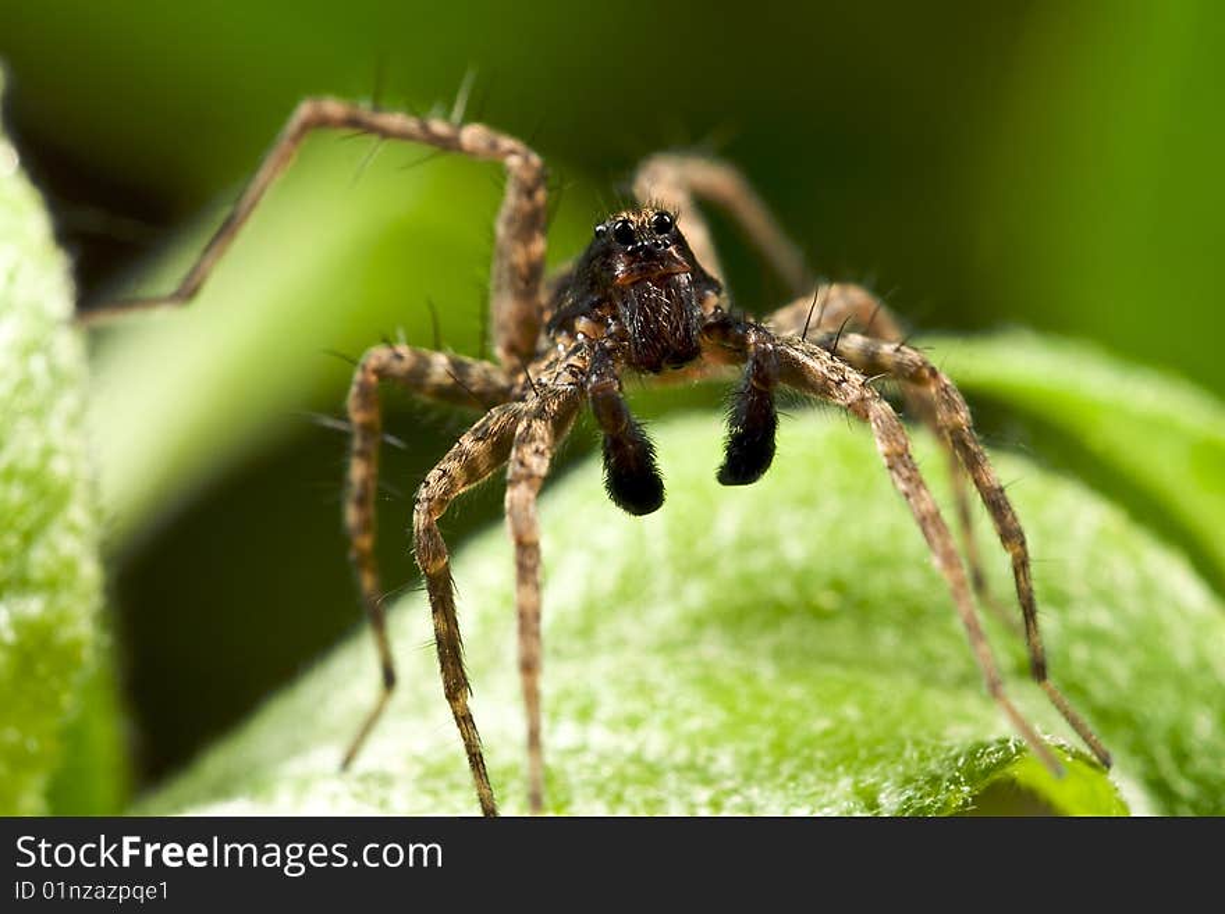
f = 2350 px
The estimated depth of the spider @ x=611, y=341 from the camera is 3 centimetres.
